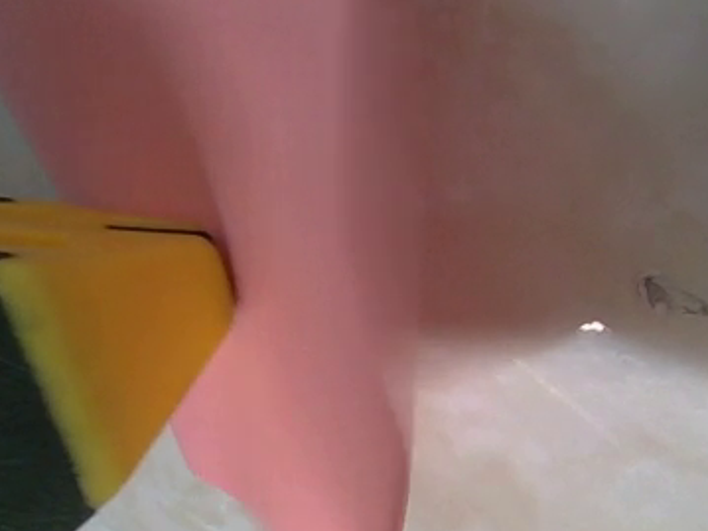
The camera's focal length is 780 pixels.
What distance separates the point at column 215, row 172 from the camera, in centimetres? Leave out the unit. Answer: 12.8
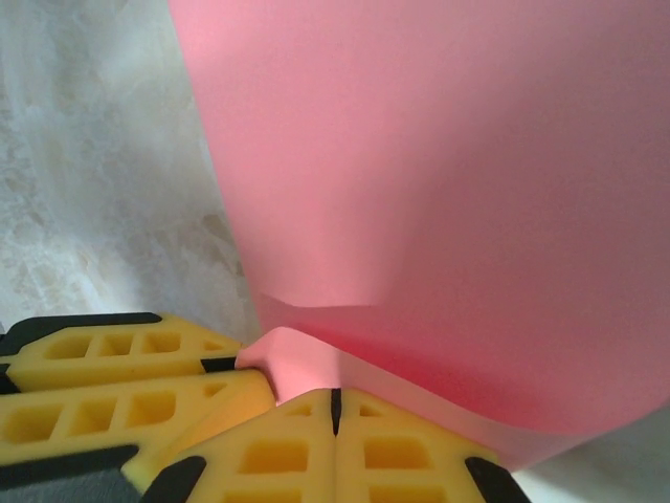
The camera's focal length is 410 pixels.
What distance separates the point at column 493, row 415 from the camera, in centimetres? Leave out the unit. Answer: 8.2
